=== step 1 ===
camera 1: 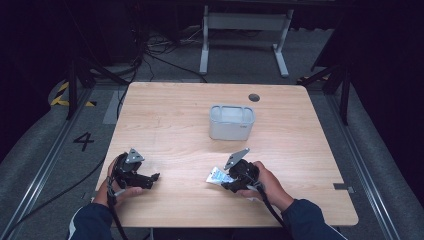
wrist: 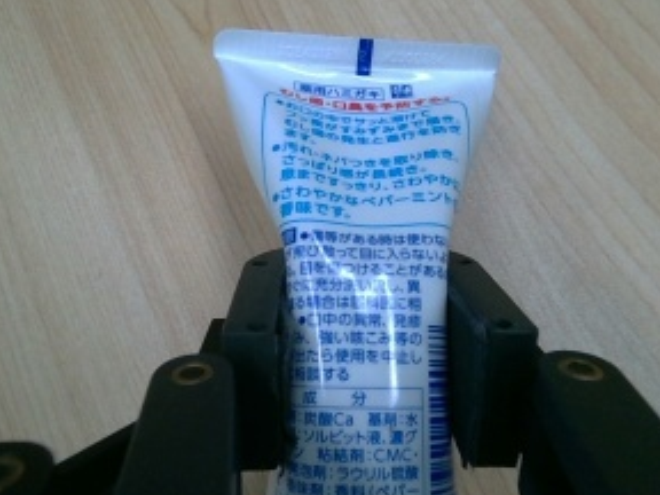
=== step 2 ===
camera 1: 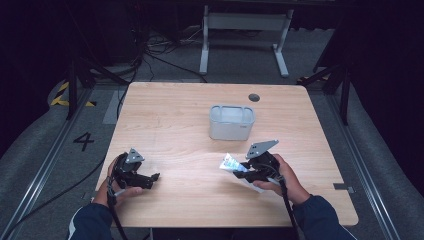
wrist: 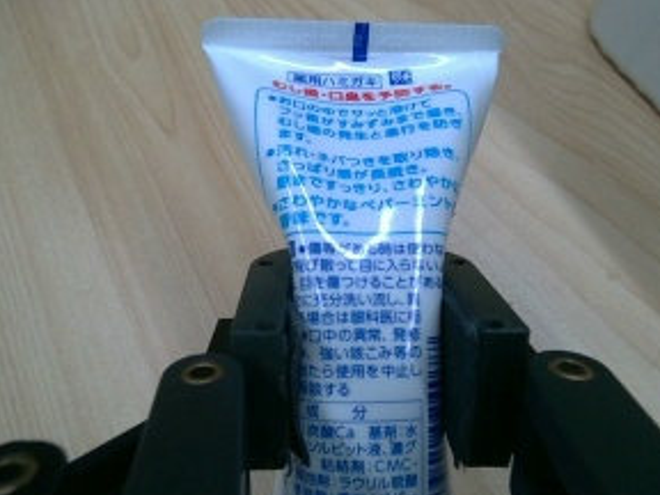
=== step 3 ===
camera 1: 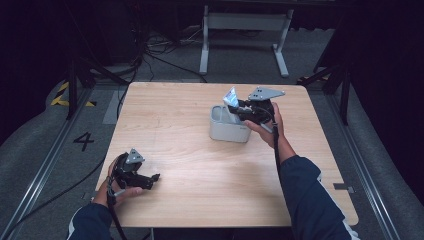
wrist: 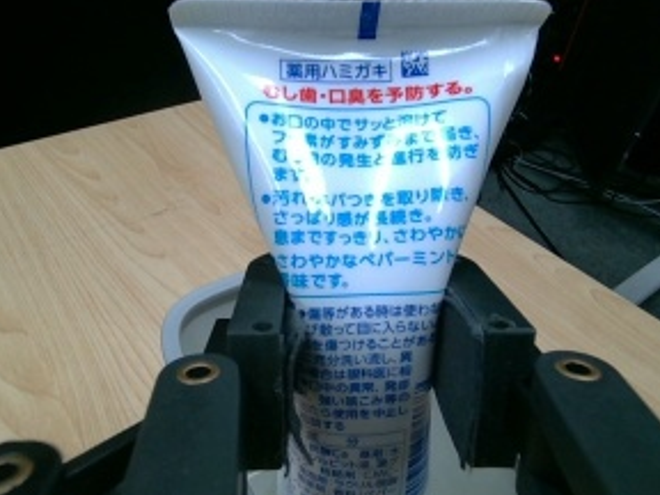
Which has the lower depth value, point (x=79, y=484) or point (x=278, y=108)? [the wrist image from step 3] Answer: point (x=79, y=484)
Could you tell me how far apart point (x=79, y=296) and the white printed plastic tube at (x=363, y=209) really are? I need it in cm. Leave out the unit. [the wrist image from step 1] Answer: 7.9
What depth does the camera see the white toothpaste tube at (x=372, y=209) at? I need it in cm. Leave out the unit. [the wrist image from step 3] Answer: 8.2
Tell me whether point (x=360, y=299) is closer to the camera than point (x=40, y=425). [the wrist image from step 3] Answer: Yes
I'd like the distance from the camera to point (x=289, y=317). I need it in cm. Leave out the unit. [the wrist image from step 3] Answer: 8.3
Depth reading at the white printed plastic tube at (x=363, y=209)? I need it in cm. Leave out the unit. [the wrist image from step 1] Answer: 8.5
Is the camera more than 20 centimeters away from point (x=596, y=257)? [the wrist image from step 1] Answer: No
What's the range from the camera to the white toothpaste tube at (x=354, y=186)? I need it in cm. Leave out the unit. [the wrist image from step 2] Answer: 8.6
